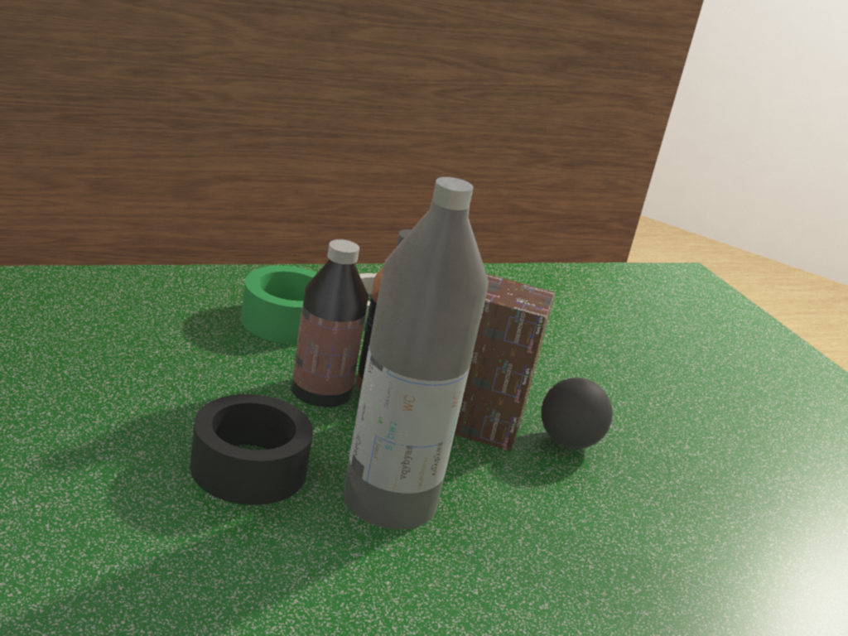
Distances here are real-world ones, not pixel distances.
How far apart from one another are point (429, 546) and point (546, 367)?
1.281 feet

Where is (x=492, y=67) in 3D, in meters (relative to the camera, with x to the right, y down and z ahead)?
(0.103, -0.378, 1.557)

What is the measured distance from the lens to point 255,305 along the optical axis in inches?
46.04

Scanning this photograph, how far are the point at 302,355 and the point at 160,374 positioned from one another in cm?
15.2

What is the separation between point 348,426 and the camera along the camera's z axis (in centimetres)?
105.1

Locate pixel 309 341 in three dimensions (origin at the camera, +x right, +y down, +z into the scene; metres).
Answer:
(-0.116, 0.024, 1.046)

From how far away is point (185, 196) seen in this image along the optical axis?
1.470m

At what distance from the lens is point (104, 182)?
4.644 feet

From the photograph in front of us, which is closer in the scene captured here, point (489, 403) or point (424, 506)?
point (424, 506)

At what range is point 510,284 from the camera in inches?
41.22

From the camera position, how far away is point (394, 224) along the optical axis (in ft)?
5.330

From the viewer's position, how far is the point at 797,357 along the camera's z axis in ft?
4.582

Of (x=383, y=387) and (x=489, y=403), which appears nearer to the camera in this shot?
(x=383, y=387)

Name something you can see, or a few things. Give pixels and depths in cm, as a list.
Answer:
- bottle (330,330): 103.2 cm

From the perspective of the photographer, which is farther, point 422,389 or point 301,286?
point 301,286

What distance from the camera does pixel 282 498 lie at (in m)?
0.925

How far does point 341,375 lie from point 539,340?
20.9 centimetres

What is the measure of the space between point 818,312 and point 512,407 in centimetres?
304.9
